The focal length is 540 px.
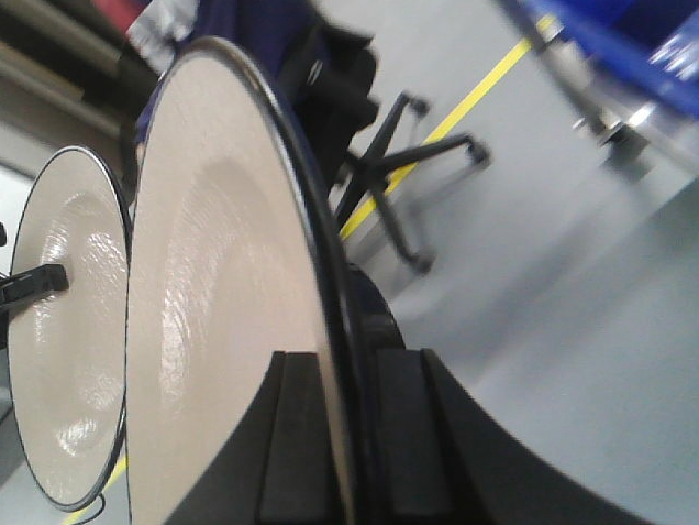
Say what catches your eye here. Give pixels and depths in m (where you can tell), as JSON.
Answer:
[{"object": "disk", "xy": [218, 306], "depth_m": 0.197}, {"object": "office chair", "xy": [370, 168]}]

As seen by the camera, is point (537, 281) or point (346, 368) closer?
point (346, 368)

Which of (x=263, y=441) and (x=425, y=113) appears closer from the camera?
(x=263, y=441)

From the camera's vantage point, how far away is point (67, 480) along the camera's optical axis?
36.3cm

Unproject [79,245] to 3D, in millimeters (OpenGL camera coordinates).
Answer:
(-194, 12, -391)

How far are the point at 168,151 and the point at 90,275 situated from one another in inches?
8.73

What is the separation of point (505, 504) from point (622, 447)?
113.2 cm

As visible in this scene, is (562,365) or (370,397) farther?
(562,365)

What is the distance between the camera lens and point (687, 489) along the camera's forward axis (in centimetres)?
93.8

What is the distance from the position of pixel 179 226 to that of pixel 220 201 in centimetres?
3.7

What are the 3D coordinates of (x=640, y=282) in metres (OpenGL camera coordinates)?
(0.599, -0.040, -1.127)

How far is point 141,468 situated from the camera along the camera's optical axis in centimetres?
22.3

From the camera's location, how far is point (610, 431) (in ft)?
3.477

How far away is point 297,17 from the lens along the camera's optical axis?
1.124m

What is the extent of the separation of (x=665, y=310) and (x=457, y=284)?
19.79 inches

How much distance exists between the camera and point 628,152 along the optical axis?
1259 mm

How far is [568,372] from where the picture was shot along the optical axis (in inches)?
45.74

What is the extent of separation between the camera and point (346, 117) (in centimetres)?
119.8
